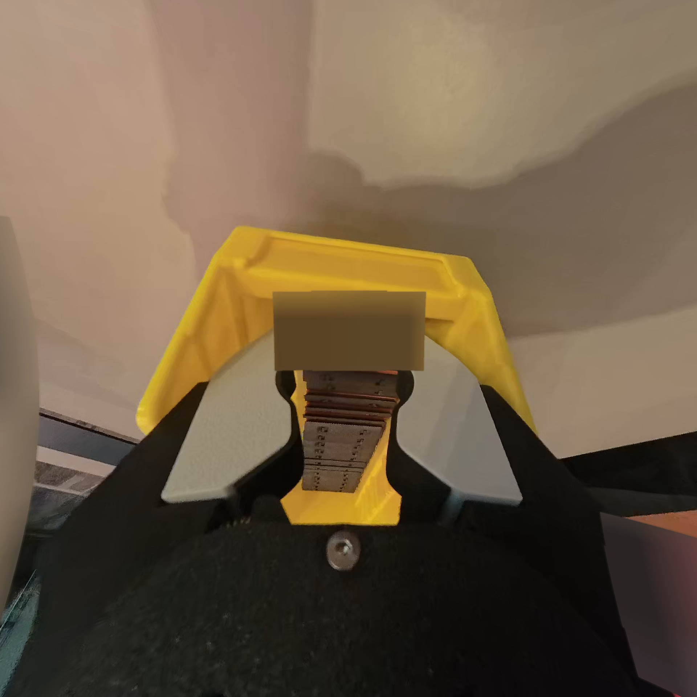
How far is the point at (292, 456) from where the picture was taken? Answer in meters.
0.072 m.
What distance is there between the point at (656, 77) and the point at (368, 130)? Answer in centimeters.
9.8 cm.
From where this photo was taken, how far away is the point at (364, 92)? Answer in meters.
0.104 m.
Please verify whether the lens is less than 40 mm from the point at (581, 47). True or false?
False.
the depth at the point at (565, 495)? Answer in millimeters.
62 mm.
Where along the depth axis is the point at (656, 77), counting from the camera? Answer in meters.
0.099 m.
